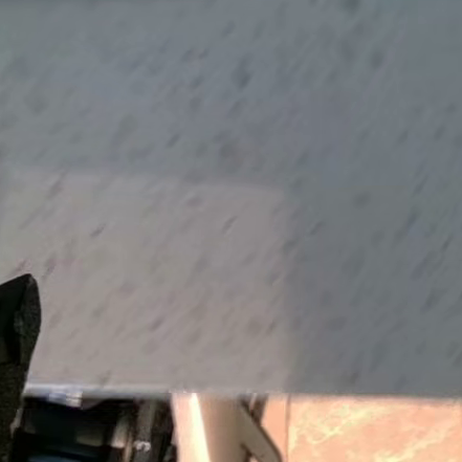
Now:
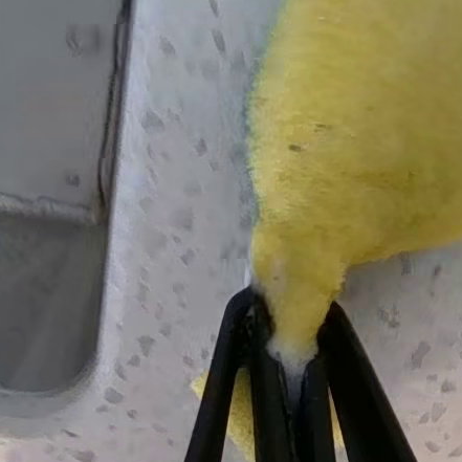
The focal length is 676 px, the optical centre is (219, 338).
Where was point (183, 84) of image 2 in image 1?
out of view
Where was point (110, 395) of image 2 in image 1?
out of view
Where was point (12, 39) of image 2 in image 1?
out of view
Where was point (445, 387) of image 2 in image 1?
out of view
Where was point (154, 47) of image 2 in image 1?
out of view
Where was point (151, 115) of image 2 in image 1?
out of view
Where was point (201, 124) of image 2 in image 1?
out of view
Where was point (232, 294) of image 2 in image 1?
out of view
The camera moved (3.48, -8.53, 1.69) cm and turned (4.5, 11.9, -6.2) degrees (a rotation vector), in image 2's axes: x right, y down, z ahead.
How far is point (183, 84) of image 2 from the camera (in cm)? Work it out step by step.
In image 1: out of view, so can't triangulate
Depth by eye: about 12.5 cm
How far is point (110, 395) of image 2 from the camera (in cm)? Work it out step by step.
In image 1: out of view, so can't triangulate
Depth by eye: about 14.1 cm
